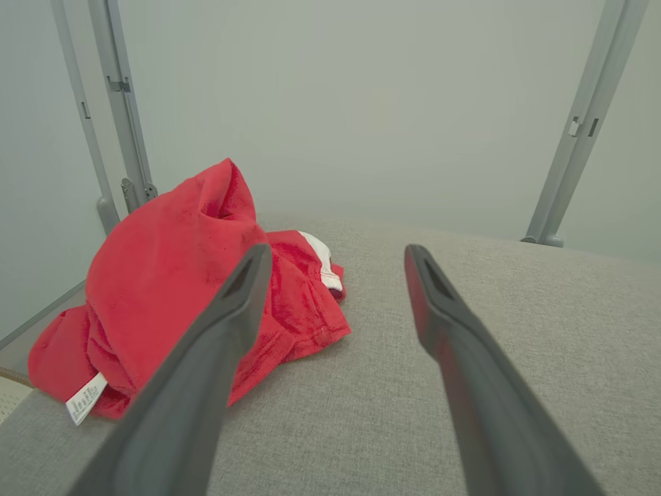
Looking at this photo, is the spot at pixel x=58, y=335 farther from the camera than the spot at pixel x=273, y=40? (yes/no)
No.
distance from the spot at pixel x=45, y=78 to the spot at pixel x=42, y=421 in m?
0.658 m.
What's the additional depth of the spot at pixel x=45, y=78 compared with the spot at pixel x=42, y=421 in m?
0.361 m.
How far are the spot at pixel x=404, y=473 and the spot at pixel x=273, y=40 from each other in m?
0.745 m.
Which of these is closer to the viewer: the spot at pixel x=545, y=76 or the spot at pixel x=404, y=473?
The spot at pixel x=404, y=473.
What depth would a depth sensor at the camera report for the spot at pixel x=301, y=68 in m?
0.684 m.
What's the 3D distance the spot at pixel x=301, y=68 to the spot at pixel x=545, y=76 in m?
0.465 m.
